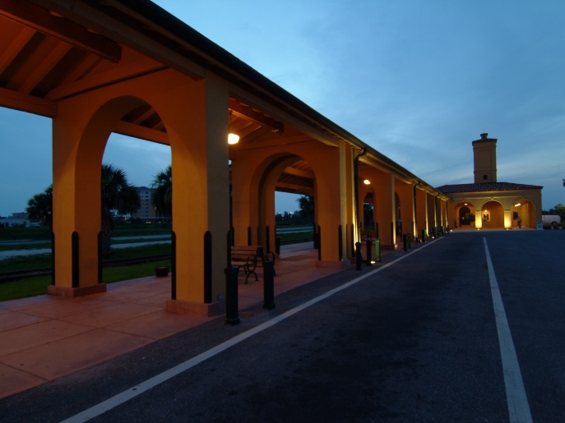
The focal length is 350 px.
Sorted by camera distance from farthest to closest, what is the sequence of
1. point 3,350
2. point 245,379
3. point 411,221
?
point 411,221, point 3,350, point 245,379

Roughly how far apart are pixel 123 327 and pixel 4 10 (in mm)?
4636

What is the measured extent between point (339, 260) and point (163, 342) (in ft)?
26.1

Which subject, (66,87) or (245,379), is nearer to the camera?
(245,379)

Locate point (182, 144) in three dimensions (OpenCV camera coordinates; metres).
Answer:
(-1.80, -1.23, 6.35)

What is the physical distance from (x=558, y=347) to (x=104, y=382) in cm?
538

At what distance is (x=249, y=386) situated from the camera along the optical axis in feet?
11.4

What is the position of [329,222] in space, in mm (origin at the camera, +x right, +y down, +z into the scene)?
(1666, 378, 12155)

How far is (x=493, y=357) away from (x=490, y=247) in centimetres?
1693

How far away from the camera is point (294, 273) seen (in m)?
10.8

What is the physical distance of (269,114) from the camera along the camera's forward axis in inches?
335

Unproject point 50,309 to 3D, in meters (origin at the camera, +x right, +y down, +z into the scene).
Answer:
(-4.43, 1.87, 6.77)

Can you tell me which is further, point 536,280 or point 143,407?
point 536,280

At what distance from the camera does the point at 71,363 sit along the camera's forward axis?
4.17 m

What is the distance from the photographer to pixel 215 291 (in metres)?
6.22

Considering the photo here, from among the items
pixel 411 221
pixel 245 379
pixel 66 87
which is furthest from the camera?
pixel 411 221

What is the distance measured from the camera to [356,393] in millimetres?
3252

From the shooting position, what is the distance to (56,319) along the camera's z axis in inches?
238

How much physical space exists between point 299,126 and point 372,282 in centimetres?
473

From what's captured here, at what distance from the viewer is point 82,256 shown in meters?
7.97

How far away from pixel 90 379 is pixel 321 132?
9.20m

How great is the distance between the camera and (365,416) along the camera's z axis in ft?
9.36

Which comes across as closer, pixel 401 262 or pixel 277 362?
pixel 277 362
